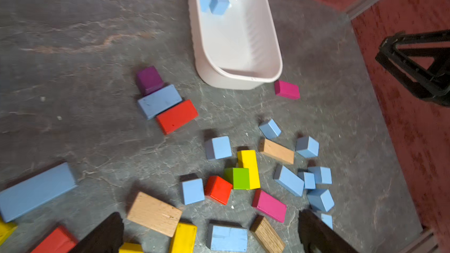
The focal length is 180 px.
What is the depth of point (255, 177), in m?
0.30
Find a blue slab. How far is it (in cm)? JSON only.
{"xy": [159, 101], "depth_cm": 26.8}
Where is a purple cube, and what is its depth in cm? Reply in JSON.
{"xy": [148, 80], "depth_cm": 25.5}
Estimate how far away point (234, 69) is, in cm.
36.9
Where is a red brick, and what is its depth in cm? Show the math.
Location: (176, 116)
Edge pixels: (160, 126), (194, 107)
Apparent size = sqrt((194 - 160)^2 + (126 - 107)^2) = 39 px
Real size ≈ 6.3 cm
Distance from the camera = focal length * real size / apparent size = 180 * 6.3 / 39 = 29.1 cm
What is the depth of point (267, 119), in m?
0.37
